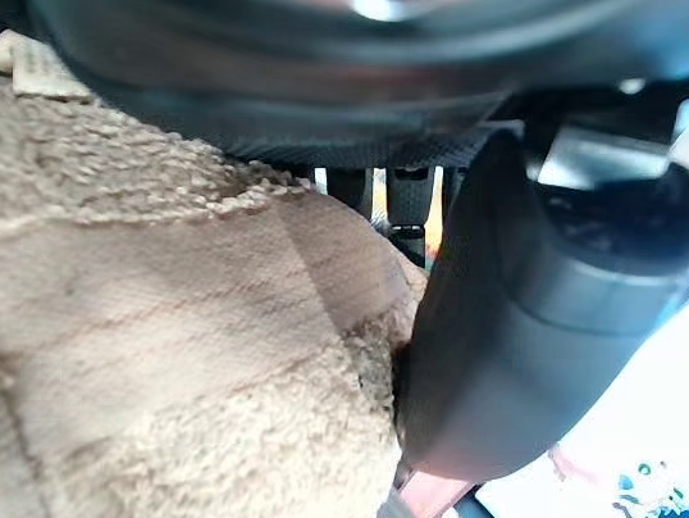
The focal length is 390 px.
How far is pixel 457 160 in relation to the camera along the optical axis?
7.0 cm

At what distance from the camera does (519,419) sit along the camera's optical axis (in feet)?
0.212

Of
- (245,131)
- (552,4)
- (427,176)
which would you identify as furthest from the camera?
(427,176)

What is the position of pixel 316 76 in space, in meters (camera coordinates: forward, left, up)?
(0.052, 0.004, 0.024)

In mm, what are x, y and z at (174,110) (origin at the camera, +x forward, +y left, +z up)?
(65, 27, 24)

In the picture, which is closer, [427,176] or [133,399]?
[133,399]

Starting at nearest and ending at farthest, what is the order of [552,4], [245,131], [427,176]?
[552,4] → [245,131] → [427,176]

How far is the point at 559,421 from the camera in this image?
6.2cm

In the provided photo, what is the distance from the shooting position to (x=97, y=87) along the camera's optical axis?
6.5cm

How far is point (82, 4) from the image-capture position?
0.166ft

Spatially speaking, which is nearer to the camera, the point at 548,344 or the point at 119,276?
the point at 548,344

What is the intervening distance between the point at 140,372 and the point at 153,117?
1.76 inches

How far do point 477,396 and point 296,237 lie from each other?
4.4 centimetres

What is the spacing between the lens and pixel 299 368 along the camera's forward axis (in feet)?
0.233

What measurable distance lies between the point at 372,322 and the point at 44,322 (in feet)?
0.189

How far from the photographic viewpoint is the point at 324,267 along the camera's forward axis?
7.7 cm

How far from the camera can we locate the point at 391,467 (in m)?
0.077

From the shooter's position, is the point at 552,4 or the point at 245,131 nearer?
the point at 552,4

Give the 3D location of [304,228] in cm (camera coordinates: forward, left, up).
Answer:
(7.8, 0.8, 0.6)

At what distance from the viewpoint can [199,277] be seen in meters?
0.075

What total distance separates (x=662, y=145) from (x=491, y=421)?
0.049 m

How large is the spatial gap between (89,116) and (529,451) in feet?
0.349

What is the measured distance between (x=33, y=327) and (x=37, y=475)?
0.024 m
